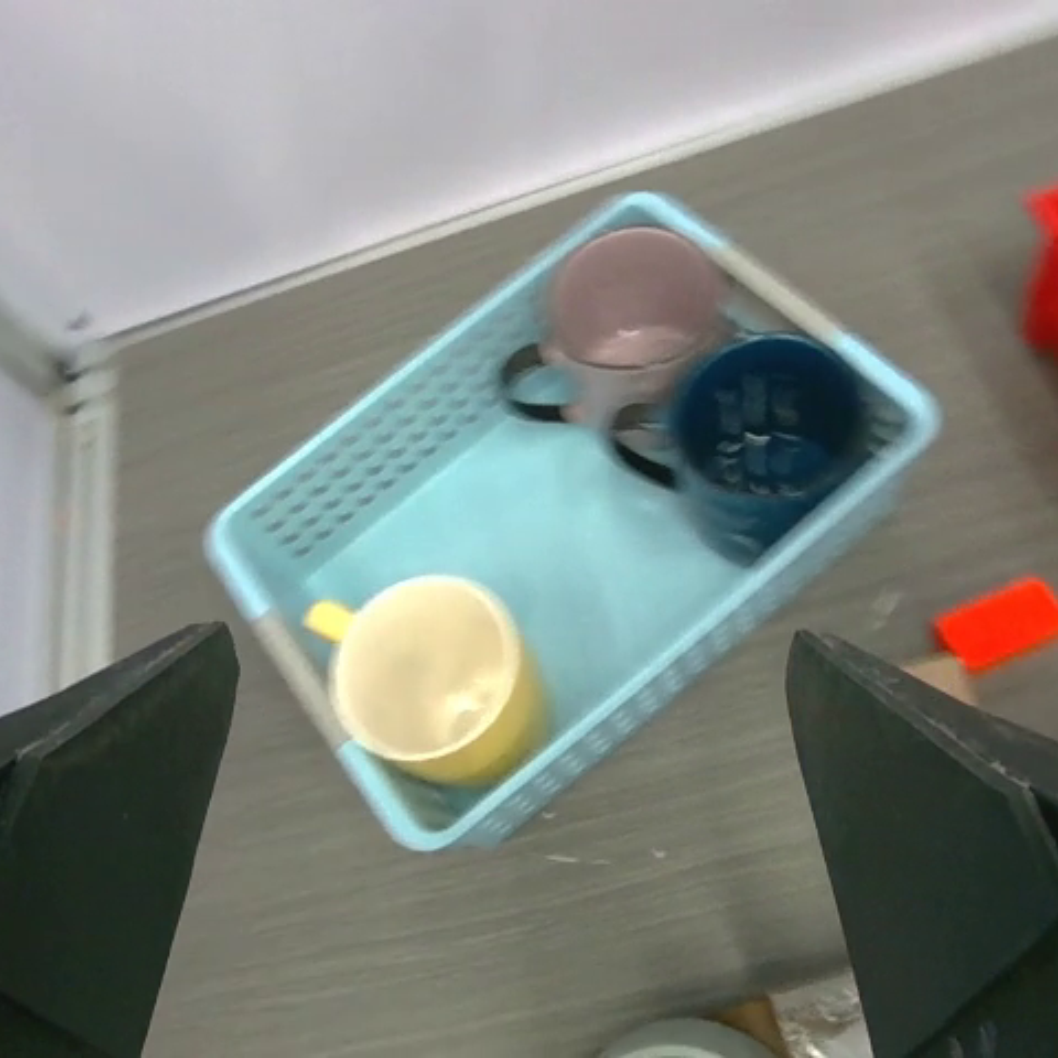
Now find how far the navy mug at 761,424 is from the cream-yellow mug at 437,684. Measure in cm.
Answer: Approximately 21.1 centimetres.
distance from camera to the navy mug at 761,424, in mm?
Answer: 481 millimetres, roughly.
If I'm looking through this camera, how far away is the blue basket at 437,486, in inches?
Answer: I'd estimate 21.8 inches.
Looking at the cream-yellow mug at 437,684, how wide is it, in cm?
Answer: Maybe 8.4 centimetres.
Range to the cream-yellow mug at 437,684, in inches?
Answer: Looks like 15.9 inches.
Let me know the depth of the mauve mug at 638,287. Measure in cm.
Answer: Somewhere near 47.7 centimetres.
